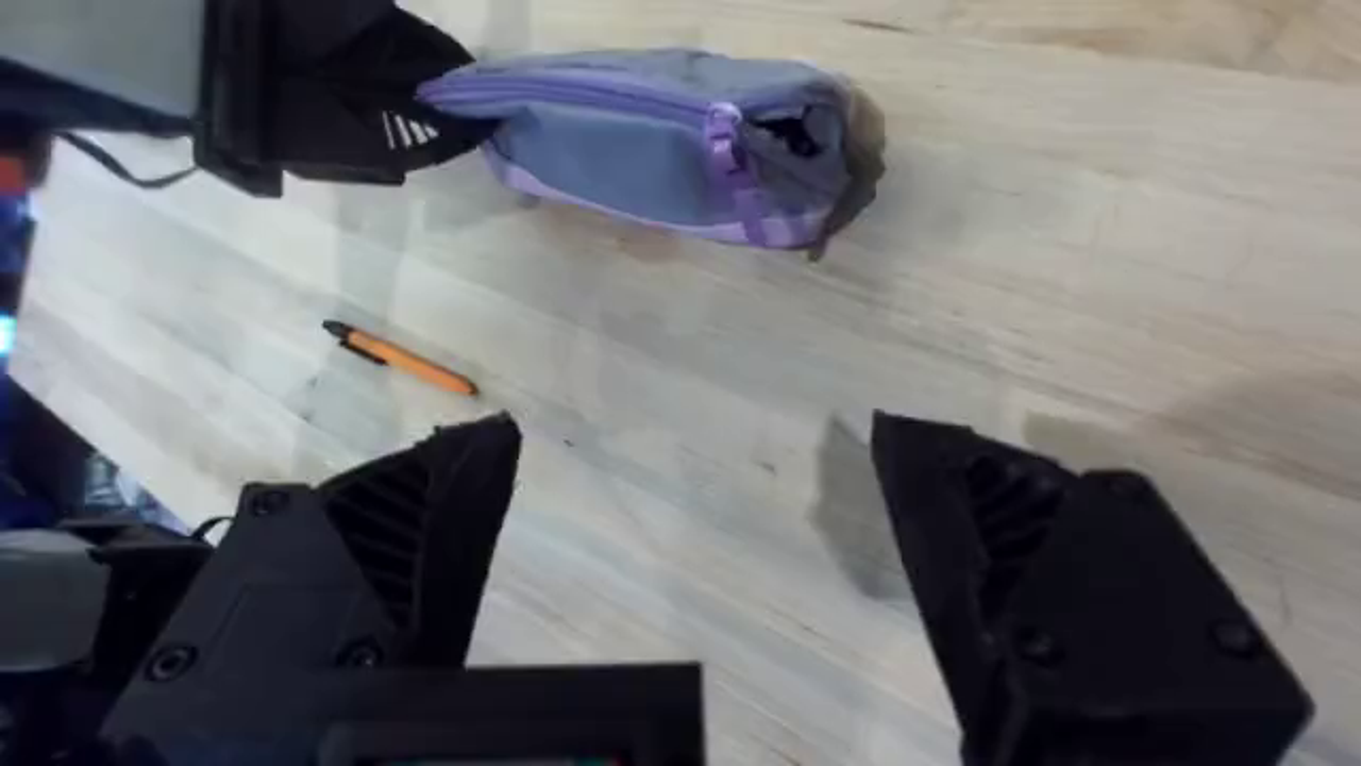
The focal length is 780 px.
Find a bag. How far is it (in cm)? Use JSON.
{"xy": [639, 130], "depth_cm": 31.1}
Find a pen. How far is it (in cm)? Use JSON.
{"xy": [398, 360], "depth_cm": 49.5}
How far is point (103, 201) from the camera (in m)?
0.71
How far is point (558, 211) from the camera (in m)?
0.45
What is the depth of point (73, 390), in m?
0.72
